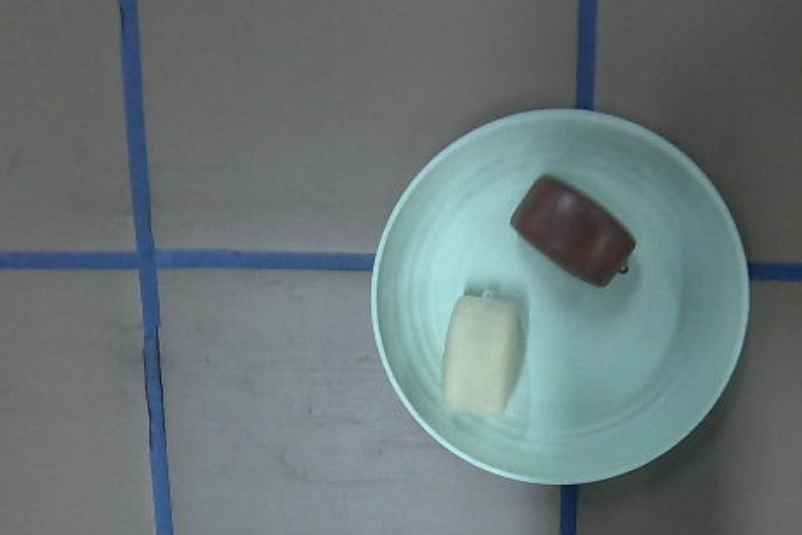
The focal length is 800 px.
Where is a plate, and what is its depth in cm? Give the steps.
Pixel: (629, 360)
Opposite edges: (372, 297), (747, 297)
Span in the image = 747 - 372 = 375 px
True span: about 18.3 cm
Distance from the camera = focal length * true span / span in the image = 800 * 18.3 / 375 = 39.0 cm
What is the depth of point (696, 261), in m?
0.394
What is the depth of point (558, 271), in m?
0.410
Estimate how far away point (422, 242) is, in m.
0.401
